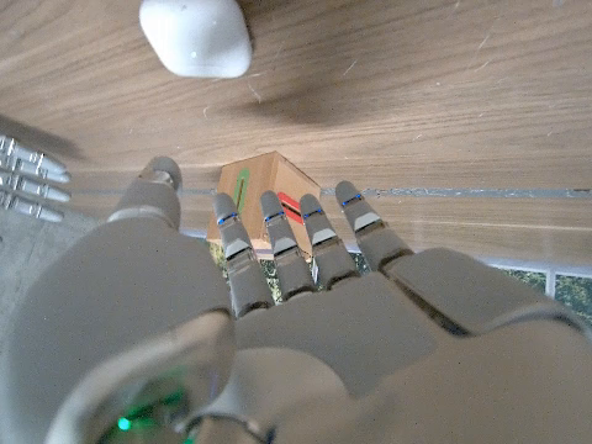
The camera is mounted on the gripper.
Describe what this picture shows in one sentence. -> A grey robotic hand with its fingers extended reaches toward a small brown box with green and red markings on a wood-grain surface, with a white rounded object nearby and another robotic hand at the left edge.
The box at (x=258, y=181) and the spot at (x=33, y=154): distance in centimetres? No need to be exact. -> Estimated: 30cm.
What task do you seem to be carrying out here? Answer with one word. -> Grasping
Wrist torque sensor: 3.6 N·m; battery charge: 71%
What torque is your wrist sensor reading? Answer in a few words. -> 3.6 N·m
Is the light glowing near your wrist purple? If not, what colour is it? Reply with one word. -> Green
